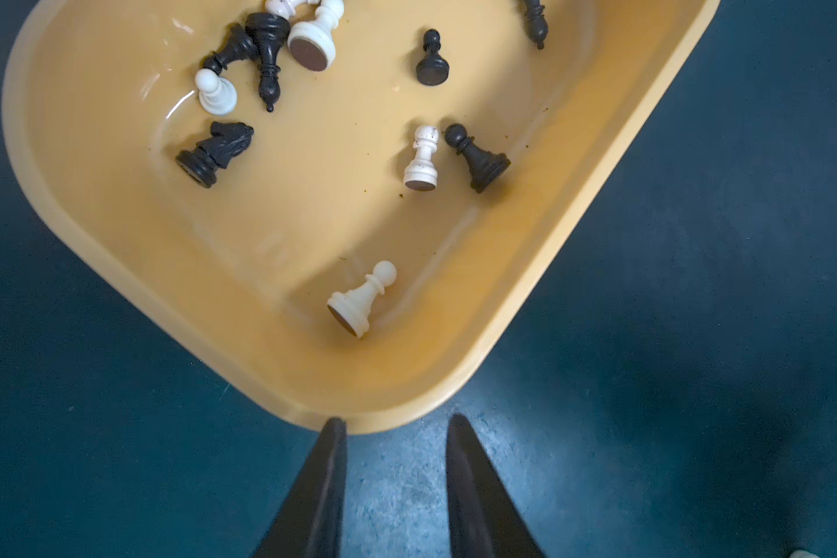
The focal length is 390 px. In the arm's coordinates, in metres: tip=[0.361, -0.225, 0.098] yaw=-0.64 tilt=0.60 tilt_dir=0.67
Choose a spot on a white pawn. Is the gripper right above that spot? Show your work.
White pawn: pixel (351, 304)
Spot straight below the gripper: (383, 415)
Offset right in the image ≈ -0.008 m
Offset up in the image ≈ 0.027 m
Image right, in the arm's axes = (cos(yaw), sin(yaw)) = (cos(-0.64), sin(-0.64)) = (0.802, -0.597)
Image up, in the arm's axes = (-sin(yaw), cos(yaw)) = (0.597, 0.802)
Move = offset right · image right + offset up · image up = -0.008 · (0.802, -0.597) + 0.027 · (0.597, 0.802) = (0.010, 0.026) m
Goal = tip + move = (0.361, -0.225) + (0.010, 0.026) = (0.371, -0.199) m
Length of the move = √(0.010² + 0.026²) = 0.028 m
Lined up (within 0.02 m)? 0.028 ≥ 0.02, so no
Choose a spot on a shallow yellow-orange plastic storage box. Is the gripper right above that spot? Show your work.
Shallow yellow-orange plastic storage box: pixel (232, 258)
Spot straight below the gripper: (383, 415)
Offset right in the image ≈ -0.058 m
Offset up in the image ≈ 0.045 m
Image right, in the arm's axes = (cos(yaw), sin(yaw)) = (cos(-0.64), sin(-0.64)) = (0.802, -0.597)
Image up, in the arm's axes = (-sin(yaw), cos(yaw)) = (0.597, 0.802)
Move = offset right · image right + offset up · image up = -0.058 · (0.802, -0.597) + 0.045 · (0.597, 0.802) = (-0.020, 0.071) m
Goal = tip + move = (0.361, -0.225) + (-0.020, 0.071) = (0.341, -0.154) m
Length of the move = √((-0.020)² + 0.071²) = 0.074 m
Lined up (within 0.02 m)? 0.074 ≥ 0.02, so no
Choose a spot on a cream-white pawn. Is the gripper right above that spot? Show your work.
Cream-white pawn: pixel (216, 88)
Spot straight below the gripper: (383, 415)
Offset right in the image ≈ -0.063 m
Offset up in the image ≈ 0.109 m
Image right, in the arm's axes = (cos(yaw), sin(yaw)) = (cos(-0.64), sin(-0.64)) = (0.802, -0.597)
Image up, in the arm's axes = (-sin(yaw), cos(yaw)) = (0.597, 0.802)
Move = offset right · image right + offset up · image up = -0.063 · (0.802, -0.597) + 0.109 · (0.597, 0.802) = (0.015, 0.125) m
Goal = tip + move = (0.361, -0.225) + (0.015, 0.125) = (0.376, -0.100) m
Length of the move = √(0.015² + 0.125²) = 0.126 m
Lined up (within 0.02 m)? 0.126 ≥ 0.02, so no
